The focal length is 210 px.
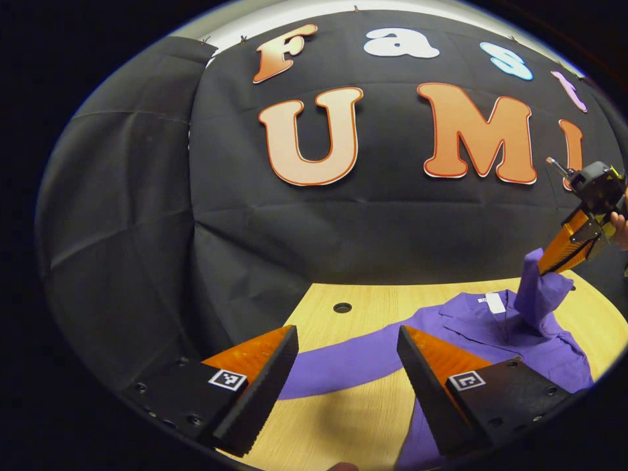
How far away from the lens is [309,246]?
73.4 cm

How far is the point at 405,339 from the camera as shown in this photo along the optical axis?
115 mm

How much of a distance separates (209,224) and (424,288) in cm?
84.5

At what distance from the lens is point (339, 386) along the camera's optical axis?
0.32 metres

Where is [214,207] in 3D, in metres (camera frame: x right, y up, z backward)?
(-0.377, 0.118, -0.719)

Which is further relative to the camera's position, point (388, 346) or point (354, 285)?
point (354, 285)

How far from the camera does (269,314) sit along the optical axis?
84.0 cm

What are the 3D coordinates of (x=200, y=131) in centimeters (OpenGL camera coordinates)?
(-45.5, 44.8, -62.8)

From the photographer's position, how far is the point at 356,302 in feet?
2.10

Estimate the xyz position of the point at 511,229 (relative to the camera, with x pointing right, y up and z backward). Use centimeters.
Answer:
(63.3, 3.1, -45.5)

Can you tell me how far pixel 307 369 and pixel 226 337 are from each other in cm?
60.9

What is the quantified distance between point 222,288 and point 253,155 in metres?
0.59

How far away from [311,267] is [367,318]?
31.2cm

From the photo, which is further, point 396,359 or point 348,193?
point 348,193

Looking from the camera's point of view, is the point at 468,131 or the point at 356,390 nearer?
the point at 356,390

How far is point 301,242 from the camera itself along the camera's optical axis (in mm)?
732

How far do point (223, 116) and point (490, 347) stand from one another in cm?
115.1

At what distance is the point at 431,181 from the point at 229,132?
2.271 ft

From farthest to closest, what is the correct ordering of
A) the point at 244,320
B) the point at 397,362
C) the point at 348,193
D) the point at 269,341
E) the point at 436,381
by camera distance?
1. the point at 244,320
2. the point at 348,193
3. the point at 397,362
4. the point at 269,341
5. the point at 436,381

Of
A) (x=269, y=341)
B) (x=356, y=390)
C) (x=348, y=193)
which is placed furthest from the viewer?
(x=348, y=193)

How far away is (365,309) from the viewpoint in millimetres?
594

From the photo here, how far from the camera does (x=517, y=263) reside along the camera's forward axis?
0.51 m

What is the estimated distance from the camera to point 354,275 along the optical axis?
0.74m
